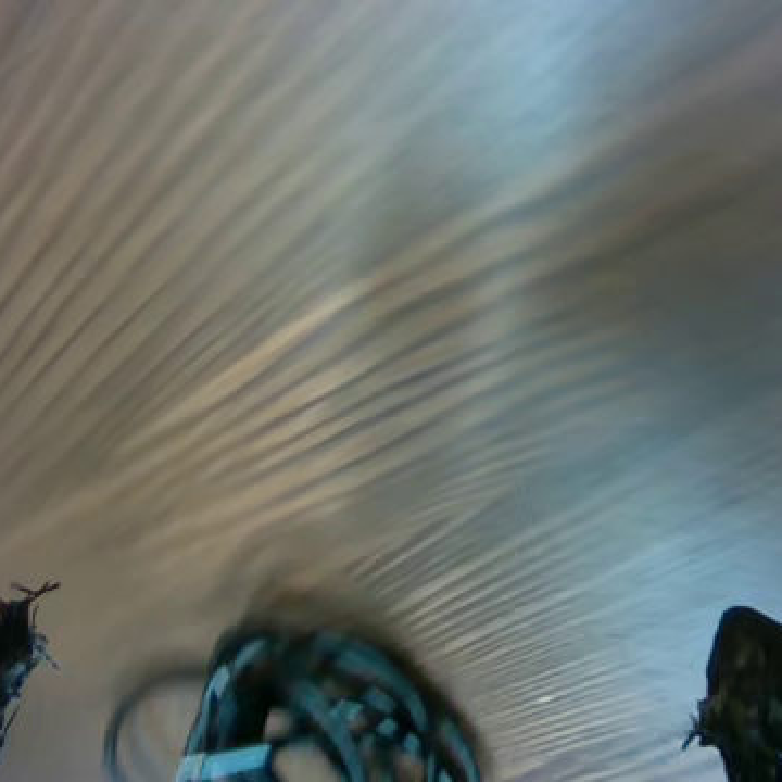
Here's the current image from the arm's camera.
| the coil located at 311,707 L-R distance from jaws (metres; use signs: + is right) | -0.02 |
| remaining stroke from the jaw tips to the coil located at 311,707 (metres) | 0.09 |
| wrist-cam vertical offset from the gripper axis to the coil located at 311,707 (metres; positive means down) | +0.12 |
